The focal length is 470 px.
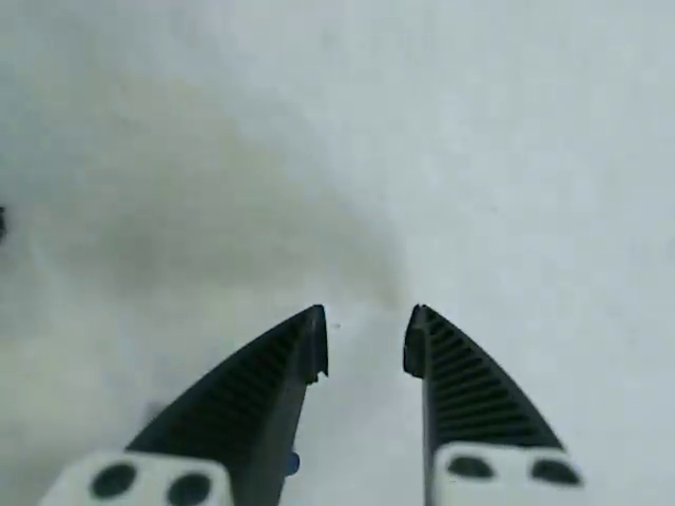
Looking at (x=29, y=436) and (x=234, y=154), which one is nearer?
(x=234, y=154)

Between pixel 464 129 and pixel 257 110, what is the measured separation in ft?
0.160

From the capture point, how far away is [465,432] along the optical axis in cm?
8.4

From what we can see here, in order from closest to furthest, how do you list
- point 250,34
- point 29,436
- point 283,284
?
point 250,34 < point 283,284 < point 29,436

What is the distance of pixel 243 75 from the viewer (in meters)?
0.109

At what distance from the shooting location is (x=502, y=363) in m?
0.139

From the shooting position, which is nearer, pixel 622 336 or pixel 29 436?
pixel 622 336

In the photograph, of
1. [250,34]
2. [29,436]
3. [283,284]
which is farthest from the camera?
[29,436]

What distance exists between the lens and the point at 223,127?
4.49 inches

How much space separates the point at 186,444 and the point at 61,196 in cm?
7.9

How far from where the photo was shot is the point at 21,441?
0.165 m

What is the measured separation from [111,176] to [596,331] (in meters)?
0.136

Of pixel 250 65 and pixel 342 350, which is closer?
pixel 250 65

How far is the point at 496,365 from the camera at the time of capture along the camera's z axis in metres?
0.101

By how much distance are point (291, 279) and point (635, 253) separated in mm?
90

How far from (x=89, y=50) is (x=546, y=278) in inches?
4.91

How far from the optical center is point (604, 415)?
0.476ft

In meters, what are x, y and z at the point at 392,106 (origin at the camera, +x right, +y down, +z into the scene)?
(0.010, -0.034, 0.110)

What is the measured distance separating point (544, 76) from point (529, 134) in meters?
0.013

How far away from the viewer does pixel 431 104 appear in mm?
109

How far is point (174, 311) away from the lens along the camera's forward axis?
0.138 metres

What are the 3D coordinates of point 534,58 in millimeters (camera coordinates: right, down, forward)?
(40, -42, 104)

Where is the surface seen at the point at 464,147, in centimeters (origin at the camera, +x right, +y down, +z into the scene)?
(2.8, -2.5, 11.3)
